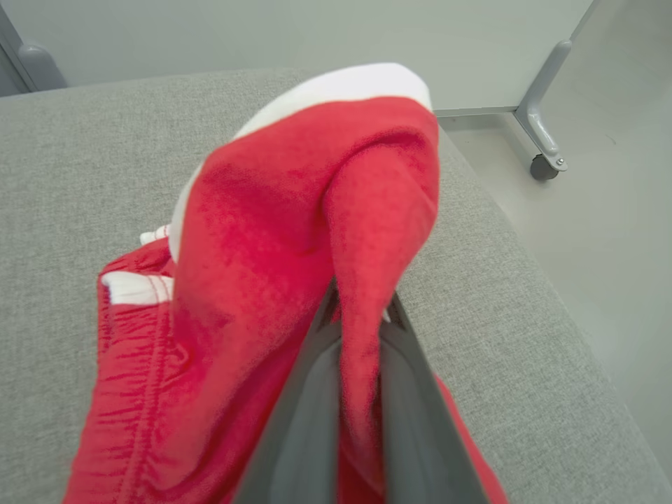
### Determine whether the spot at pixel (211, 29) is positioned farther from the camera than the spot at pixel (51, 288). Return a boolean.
True

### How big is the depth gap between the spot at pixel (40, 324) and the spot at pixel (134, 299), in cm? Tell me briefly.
Roughly 3.9 cm.

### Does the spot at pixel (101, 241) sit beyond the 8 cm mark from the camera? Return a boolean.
True

